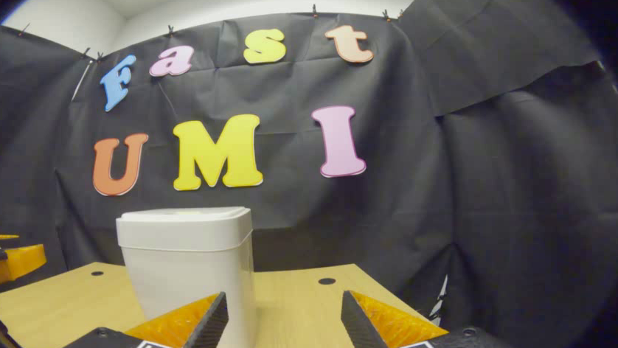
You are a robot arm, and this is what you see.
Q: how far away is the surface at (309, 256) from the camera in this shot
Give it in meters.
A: 0.82 m
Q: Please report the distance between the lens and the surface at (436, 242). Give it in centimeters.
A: 80 cm
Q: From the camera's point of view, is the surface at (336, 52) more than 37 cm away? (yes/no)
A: yes
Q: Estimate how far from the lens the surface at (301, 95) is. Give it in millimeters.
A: 903 mm
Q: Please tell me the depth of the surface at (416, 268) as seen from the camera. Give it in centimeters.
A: 79 cm
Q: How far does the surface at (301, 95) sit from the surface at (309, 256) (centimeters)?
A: 71 cm
